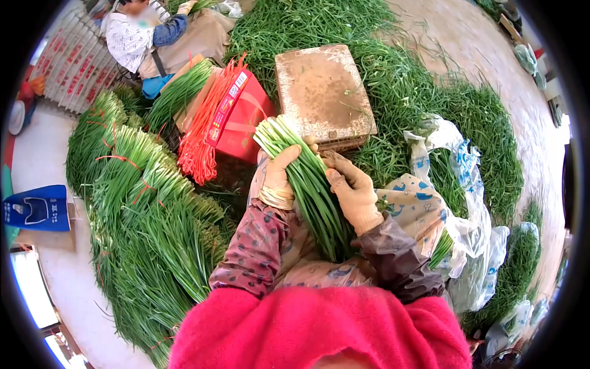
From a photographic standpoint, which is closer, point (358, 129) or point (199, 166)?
point (199, 166)

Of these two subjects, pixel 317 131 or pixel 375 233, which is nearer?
pixel 375 233

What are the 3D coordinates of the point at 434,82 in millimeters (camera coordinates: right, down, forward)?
(890, -637, 761)

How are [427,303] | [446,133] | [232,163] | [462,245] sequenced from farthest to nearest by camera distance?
[232,163] → [446,133] → [462,245] → [427,303]

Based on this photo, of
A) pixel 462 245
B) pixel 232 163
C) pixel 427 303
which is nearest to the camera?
pixel 427 303

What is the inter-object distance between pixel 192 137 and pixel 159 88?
0.663 m

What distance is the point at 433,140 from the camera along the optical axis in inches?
23.69

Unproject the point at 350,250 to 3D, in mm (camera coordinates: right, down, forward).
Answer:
(126, 131, 357)

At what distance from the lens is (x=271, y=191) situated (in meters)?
0.337

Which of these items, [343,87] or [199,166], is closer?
[199,166]

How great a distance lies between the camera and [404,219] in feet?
1.443

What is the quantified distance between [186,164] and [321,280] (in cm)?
50.9

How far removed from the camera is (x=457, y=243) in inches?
20.60

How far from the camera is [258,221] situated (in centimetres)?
32.4

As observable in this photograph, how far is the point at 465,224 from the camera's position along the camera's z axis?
21.58 inches

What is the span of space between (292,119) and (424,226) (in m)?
0.546

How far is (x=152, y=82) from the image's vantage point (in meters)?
0.769

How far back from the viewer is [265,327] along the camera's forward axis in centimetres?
17.9

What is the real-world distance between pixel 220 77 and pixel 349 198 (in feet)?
1.874

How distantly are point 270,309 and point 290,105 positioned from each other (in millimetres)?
629

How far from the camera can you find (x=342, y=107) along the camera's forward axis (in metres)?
0.618

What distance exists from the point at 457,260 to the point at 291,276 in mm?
700

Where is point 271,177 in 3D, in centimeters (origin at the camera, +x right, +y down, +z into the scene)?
(-3.3, -1.6, 32.7)
